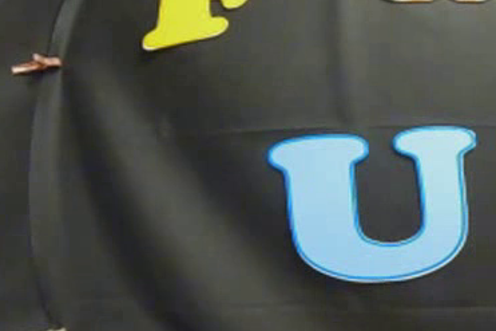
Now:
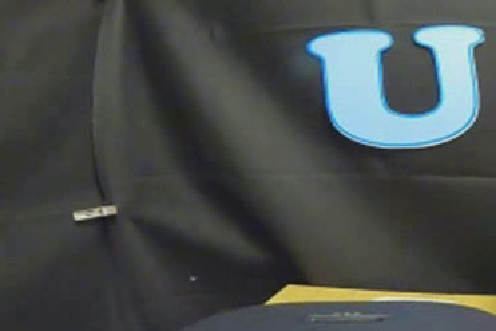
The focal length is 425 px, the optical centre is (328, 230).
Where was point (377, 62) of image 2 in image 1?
[351, 177]
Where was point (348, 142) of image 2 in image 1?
[318, 275]
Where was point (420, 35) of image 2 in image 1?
[401, 140]
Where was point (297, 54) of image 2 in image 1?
[257, 164]
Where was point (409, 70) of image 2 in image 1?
[388, 186]
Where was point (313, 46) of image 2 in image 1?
[275, 155]
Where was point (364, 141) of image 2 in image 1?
[336, 274]
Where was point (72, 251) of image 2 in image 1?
out of view
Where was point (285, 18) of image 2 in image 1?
[242, 115]
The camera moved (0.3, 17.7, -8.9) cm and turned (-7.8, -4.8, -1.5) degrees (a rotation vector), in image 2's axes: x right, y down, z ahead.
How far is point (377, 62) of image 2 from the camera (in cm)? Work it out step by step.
Same point in image 1: (351, 177)
Lens distortion: too large to triangulate
Depth by eye ≈ 76.3 cm
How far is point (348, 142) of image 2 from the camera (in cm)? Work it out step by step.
Same point in image 1: (318, 275)
Lens distortion: too large to triangulate
Depth by eye ≈ 82.5 cm
